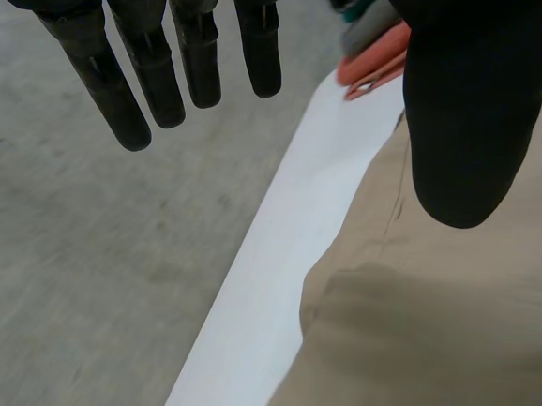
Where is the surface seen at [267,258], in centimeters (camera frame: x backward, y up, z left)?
(-58.2, -8.7, 0.5)

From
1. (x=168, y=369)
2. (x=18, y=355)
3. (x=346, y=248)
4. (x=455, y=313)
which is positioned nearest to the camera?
(x=455, y=313)

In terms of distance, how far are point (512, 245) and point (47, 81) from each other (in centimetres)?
68.0

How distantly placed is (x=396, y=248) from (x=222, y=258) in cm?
40.5

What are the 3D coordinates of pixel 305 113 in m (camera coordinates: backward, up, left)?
(-0.888, 0.215, -0.082)

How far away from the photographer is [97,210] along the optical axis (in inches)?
23.38

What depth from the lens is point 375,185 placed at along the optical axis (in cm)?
42.7

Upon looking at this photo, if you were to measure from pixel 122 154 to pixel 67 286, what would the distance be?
0.24m

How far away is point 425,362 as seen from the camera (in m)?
0.27

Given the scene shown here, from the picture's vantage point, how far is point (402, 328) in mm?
298

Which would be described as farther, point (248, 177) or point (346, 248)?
point (248, 177)

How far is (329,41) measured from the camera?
1.02m

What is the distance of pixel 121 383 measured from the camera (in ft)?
1.81

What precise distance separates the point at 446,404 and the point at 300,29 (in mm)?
942

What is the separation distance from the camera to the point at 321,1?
104.8 cm

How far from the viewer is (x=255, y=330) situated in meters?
0.48

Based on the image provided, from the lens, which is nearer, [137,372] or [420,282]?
[420,282]

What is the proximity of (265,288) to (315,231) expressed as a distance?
0.358ft

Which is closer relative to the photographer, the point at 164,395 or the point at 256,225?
the point at 164,395

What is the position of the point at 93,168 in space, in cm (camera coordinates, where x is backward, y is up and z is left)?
(-60.6, 5.8, 29.7)

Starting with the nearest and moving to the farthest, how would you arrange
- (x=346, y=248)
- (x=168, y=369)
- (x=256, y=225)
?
(x=346, y=248)
(x=168, y=369)
(x=256, y=225)

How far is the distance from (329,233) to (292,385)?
189mm

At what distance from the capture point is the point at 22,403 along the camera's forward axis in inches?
19.08
